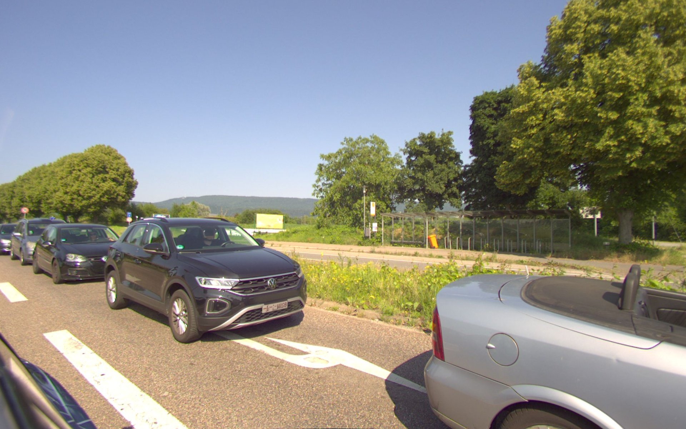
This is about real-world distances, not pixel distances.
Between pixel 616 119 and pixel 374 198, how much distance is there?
19.5 metres

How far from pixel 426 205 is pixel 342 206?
813 centimetres

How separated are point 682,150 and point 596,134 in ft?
9.83

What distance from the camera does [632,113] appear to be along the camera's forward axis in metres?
14.2

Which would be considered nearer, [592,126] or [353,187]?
[592,126]

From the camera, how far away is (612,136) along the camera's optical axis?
1541 centimetres

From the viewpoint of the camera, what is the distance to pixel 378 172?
1337 inches

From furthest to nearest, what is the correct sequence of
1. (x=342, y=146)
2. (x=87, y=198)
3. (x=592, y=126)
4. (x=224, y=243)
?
1. (x=87, y=198)
2. (x=342, y=146)
3. (x=592, y=126)
4. (x=224, y=243)

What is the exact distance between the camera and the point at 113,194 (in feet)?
224

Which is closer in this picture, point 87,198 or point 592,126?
point 592,126

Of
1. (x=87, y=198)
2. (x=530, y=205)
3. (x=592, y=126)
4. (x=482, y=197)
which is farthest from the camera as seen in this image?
(x=87, y=198)

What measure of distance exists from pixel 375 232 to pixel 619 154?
52.4 feet

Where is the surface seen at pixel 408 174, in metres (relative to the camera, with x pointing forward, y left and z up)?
(32.78, -6.47, 3.48)

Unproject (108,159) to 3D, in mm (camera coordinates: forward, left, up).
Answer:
(69572, 44719, 10172)

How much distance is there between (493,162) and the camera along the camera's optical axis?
28.5 meters

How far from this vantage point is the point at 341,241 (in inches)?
1178

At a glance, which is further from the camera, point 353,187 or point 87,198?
point 87,198

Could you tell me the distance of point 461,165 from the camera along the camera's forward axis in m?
31.6

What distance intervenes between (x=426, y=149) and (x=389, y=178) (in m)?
4.09

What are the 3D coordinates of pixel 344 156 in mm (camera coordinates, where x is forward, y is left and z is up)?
(34321, -615, 5287)

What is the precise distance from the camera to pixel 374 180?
1305 inches

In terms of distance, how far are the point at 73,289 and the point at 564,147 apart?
19.8m

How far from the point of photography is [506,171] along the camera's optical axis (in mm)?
21205
